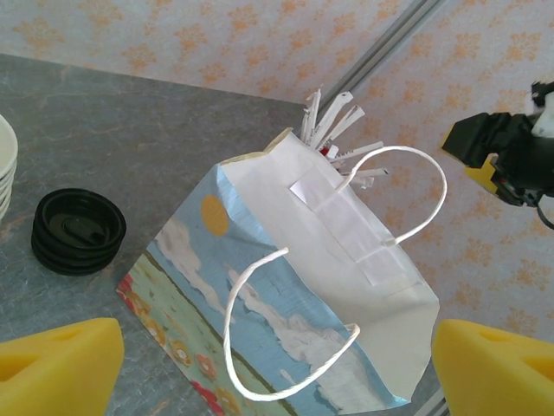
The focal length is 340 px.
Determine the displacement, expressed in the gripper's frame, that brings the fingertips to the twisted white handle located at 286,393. Right: 0.5 cm, down: 10.0 cm, forward: 5.4 cm
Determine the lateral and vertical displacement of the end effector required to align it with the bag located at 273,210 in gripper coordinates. Left: 0.4 cm, down: 8.4 cm
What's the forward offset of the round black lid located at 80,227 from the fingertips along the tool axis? 25.7 cm
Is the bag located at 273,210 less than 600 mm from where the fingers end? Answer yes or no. Yes
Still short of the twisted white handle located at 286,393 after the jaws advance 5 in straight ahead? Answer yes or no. No
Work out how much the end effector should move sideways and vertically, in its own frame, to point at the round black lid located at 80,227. Left: 22.0 cm, down: 11.1 cm
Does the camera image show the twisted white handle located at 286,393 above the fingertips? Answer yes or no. No
